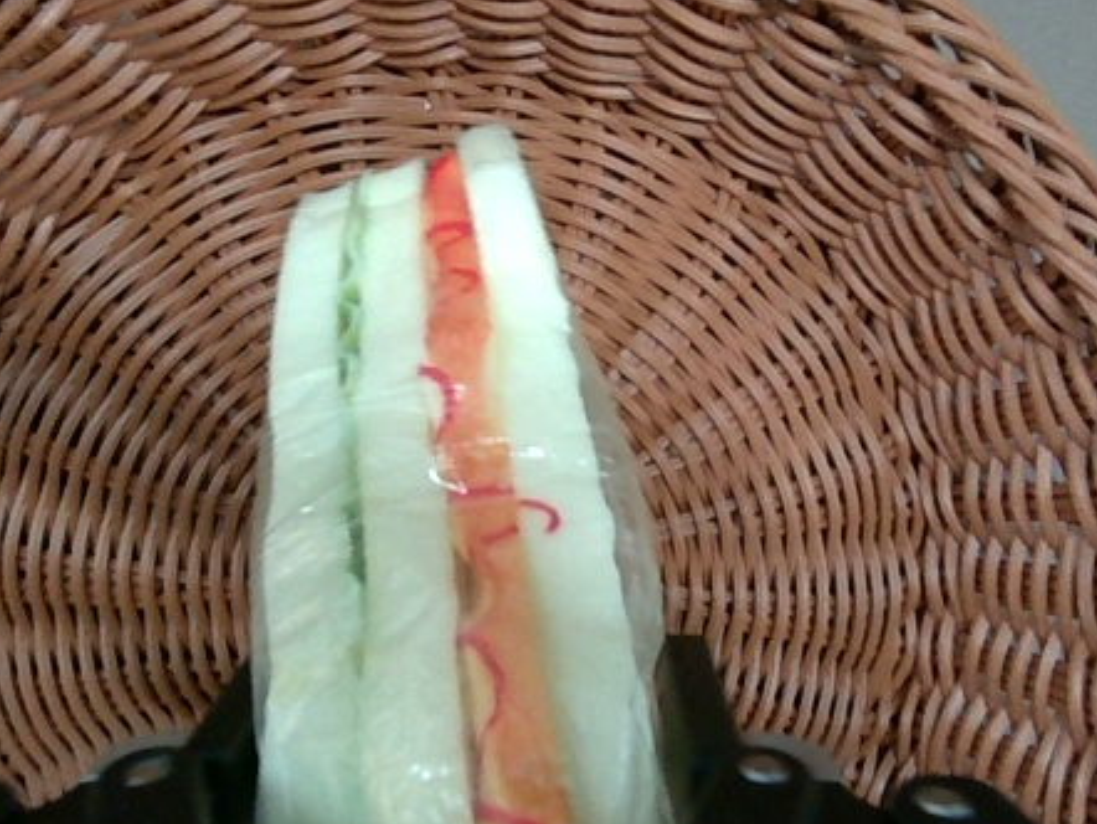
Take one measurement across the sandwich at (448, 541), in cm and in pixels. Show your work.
Actual size: about 5.7 cm
Opposite edges: (254, 545), (651, 537)
Size in the image = sqrt((651 - 254)^2 + (545 - 537)^2) = 397 px
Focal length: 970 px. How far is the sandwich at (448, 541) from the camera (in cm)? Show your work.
Depth = focal length * actual size / size in the image = 970 * 5.7 / 397 = 13.9 cm
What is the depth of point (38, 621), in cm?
21.0
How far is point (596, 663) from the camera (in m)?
0.128
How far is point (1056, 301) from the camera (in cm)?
17.7
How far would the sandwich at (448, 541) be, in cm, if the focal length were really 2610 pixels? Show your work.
Depth = focal length * actual size / size in the image = 2610 * 5.7 / 397 = 37.5 cm
